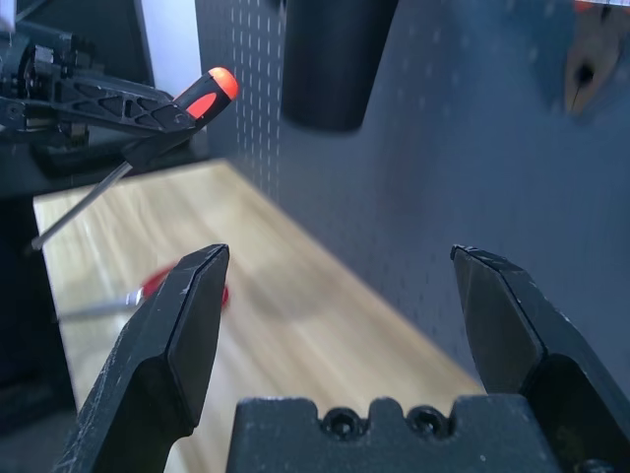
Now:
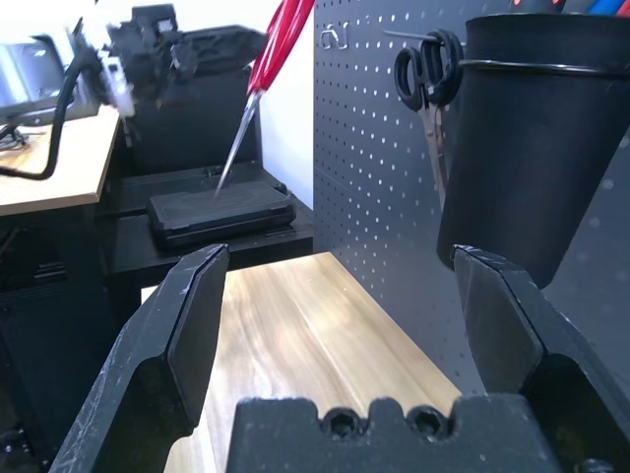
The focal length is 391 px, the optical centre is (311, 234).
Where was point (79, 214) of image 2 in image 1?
out of view
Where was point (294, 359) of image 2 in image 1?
[192, 243]
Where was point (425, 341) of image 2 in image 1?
[303, 220]
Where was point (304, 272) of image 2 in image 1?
[200, 178]
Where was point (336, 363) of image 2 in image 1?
[229, 243]
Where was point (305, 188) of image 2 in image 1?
hidden
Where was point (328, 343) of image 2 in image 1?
[222, 230]
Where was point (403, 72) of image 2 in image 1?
out of view
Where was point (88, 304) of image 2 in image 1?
out of view
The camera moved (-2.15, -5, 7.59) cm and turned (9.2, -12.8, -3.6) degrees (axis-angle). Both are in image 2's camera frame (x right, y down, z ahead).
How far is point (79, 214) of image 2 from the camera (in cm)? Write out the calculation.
Match in image 1: out of view, so can't triangulate
Depth: about 60.7 cm
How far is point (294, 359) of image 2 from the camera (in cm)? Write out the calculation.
Match in image 1: (192, 243)
Lens distortion: small
Corrected for the turn = (192, 243) rotated by (-9.2, 12.8, 3.6) degrees = (280, 300)
Parallax in y = 300 - 359 = -59 px
Pixels from centre = 300 - 234 = 66 px
Depth = (focal length * move down - pixels from centre * move ahead) / parallax = (391 * (-5) - 66 * 7.59) / (-59) = (-1955 - 500.94) / (-59) = -2455.94 / (-59) = 41.6 cm
